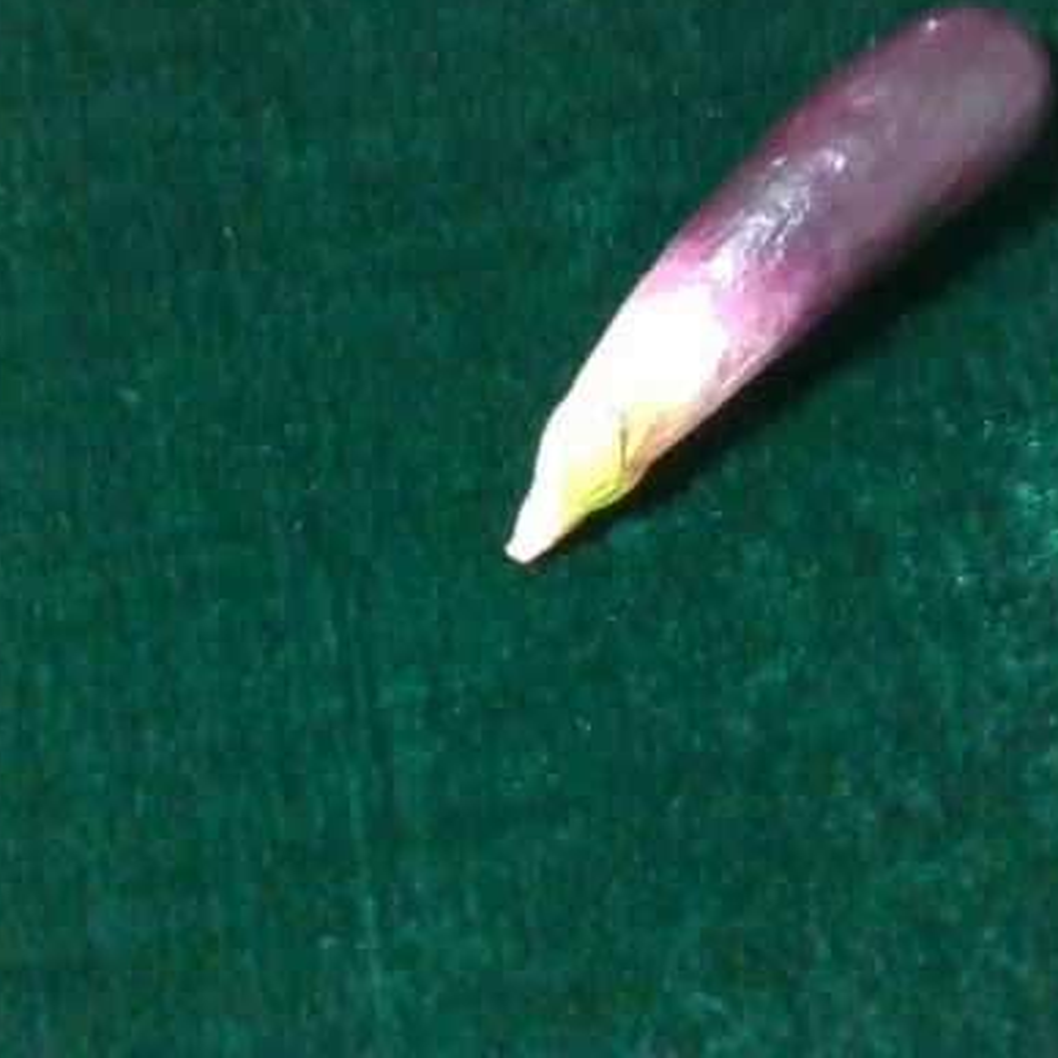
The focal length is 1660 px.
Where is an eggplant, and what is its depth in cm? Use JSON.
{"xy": [903, 135], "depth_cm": 38.4}
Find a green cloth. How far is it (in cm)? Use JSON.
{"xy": [217, 121], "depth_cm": 45.6}
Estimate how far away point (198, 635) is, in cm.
43.4
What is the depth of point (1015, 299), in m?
0.41
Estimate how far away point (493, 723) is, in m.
0.42
